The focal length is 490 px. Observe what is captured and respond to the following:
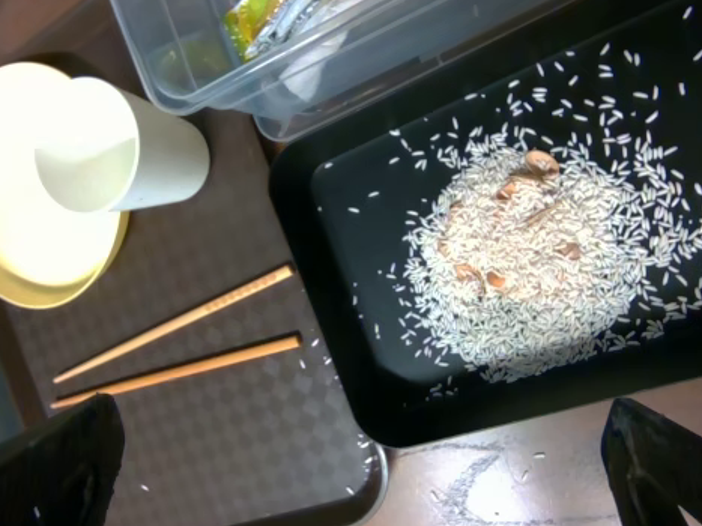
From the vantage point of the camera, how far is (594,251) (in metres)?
0.267

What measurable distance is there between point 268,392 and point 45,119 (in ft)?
0.717

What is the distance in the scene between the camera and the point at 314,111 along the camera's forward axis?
30.8 cm

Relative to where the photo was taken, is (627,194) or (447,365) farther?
(447,365)

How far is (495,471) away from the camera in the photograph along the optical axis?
0.992 feet

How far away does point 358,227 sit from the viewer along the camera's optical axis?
31.1 cm

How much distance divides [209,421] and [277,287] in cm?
11.8

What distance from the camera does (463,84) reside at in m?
0.275

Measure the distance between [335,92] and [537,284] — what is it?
6.55 inches

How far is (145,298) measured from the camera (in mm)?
370

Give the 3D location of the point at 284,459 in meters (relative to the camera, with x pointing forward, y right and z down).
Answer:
(0.345, -0.047, 0.139)

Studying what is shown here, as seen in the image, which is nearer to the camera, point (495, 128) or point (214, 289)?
point (495, 128)

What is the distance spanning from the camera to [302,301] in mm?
327

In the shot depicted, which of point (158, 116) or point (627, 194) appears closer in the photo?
point (627, 194)

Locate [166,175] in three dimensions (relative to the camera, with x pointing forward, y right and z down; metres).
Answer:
(0.290, -0.110, -0.052)

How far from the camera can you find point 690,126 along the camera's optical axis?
247mm

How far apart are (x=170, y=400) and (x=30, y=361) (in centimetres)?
14.4

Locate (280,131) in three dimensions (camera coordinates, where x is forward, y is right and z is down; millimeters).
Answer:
(316, -46, -85)

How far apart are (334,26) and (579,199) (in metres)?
0.160

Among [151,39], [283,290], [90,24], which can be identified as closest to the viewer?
[151,39]

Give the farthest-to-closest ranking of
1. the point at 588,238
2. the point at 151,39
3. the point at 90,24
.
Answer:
the point at 90,24 > the point at 588,238 > the point at 151,39

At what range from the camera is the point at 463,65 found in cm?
26.2

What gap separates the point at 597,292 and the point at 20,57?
454 mm
